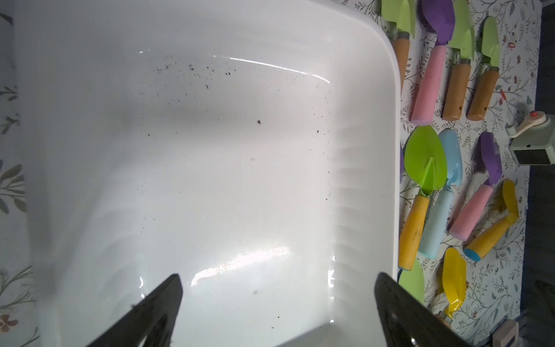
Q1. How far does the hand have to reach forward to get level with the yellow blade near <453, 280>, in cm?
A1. 15.3 cm.

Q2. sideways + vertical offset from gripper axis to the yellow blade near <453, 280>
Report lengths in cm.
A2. Right: 29.7 cm, then down: 20.9 cm.

